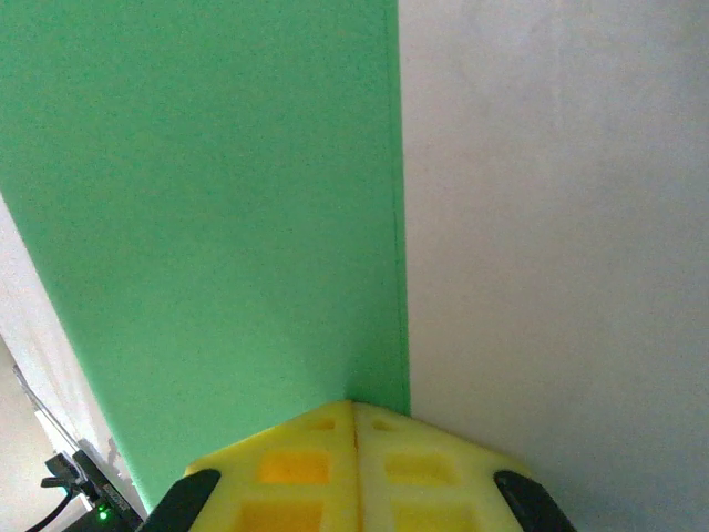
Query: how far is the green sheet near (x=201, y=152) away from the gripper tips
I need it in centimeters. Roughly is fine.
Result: 6
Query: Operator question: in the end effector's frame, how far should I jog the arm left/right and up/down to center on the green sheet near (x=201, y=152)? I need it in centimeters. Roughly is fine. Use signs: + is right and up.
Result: (-3, 6)
